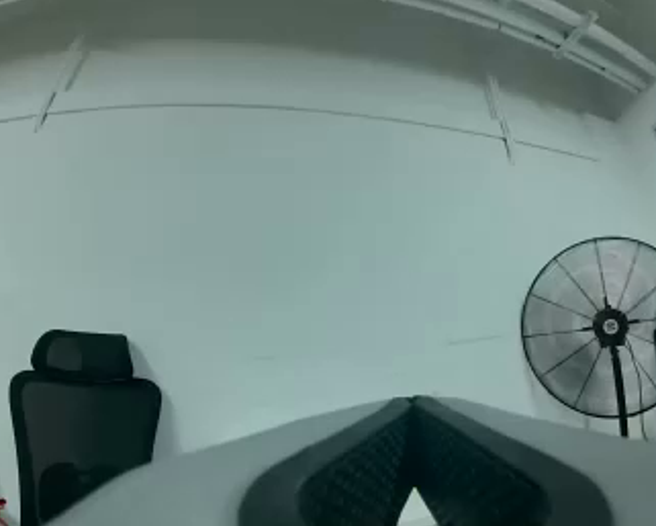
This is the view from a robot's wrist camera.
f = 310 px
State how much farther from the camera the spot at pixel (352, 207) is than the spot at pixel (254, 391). I'd say 0.22 meters.
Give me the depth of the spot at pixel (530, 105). Maybe 1.59 meters.
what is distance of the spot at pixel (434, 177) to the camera About 1.33 meters.
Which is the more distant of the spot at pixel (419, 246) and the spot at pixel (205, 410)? It would be the spot at pixel (419, 246).
